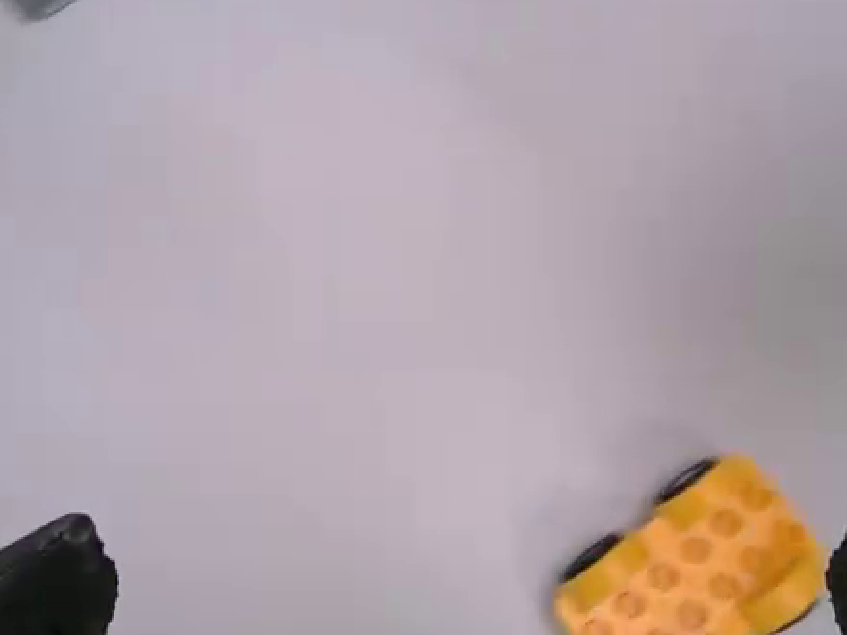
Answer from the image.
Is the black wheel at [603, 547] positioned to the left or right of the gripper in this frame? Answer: Right.
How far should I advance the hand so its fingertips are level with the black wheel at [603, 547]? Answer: 13.9cm.
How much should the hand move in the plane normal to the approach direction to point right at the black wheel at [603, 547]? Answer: Right 5.2cm, down 13.9cm.
